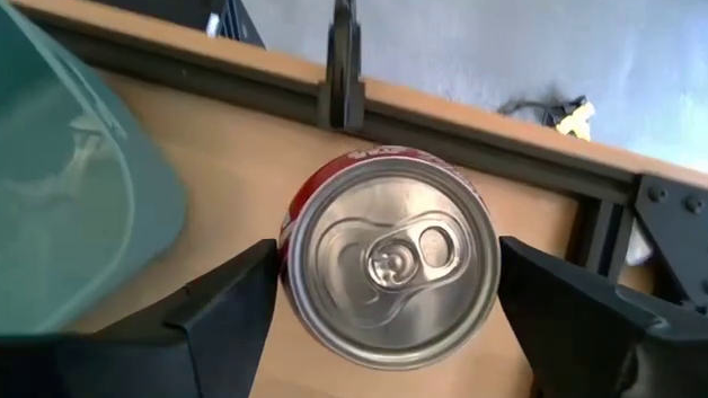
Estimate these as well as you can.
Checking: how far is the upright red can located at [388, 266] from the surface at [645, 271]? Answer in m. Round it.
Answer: approximately 0.19m
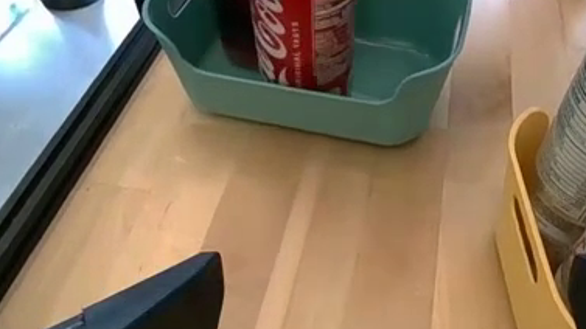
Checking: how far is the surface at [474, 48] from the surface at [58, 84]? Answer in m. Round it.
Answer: approximately 1.59m
